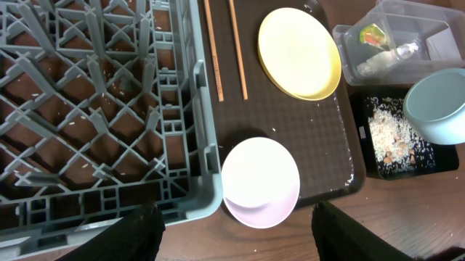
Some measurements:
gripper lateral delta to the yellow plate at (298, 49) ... right: 0.120 meters
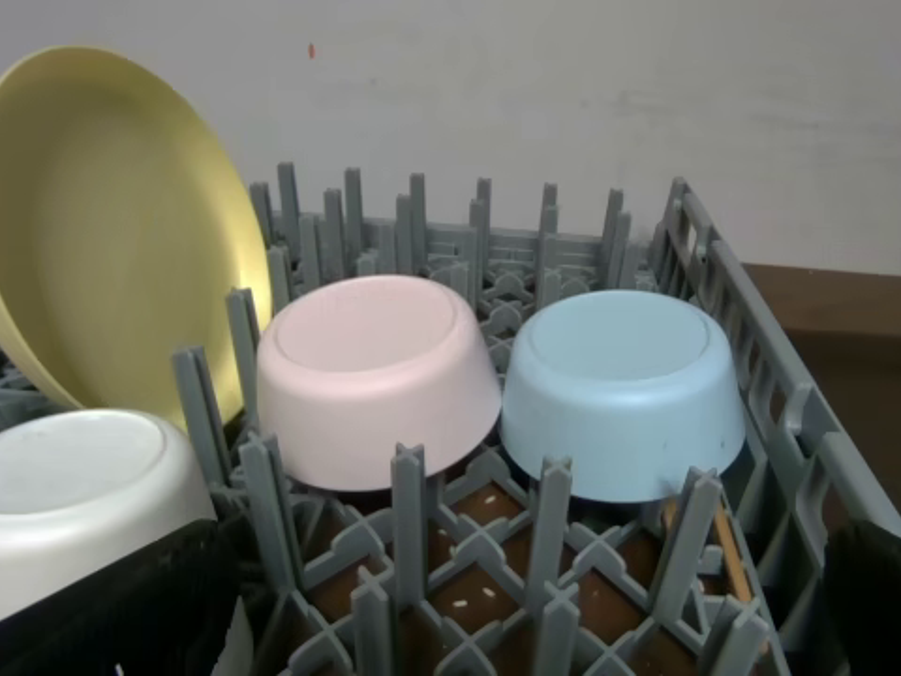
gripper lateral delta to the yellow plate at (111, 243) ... left: 0.197 meters
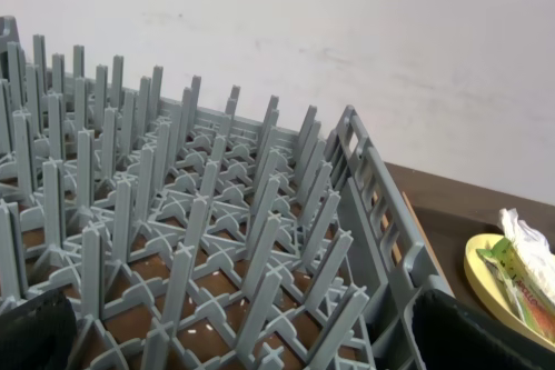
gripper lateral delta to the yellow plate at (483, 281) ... right: 0.260 meters
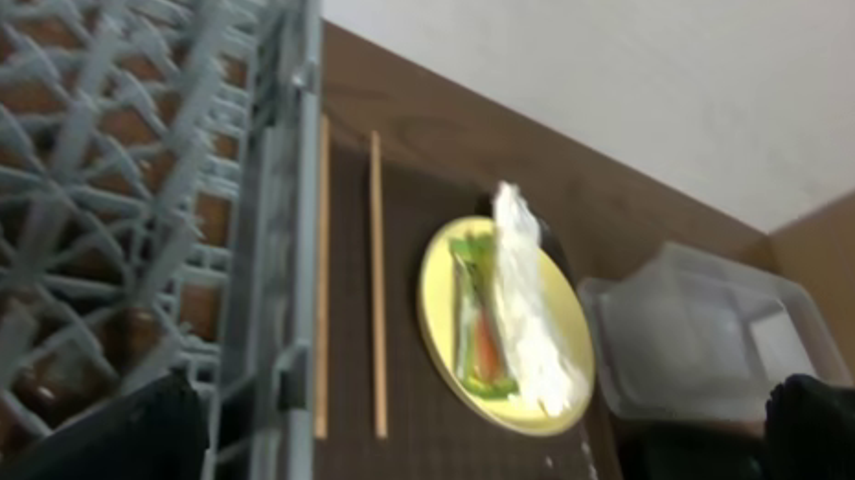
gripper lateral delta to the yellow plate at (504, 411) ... right: 0.019 meters
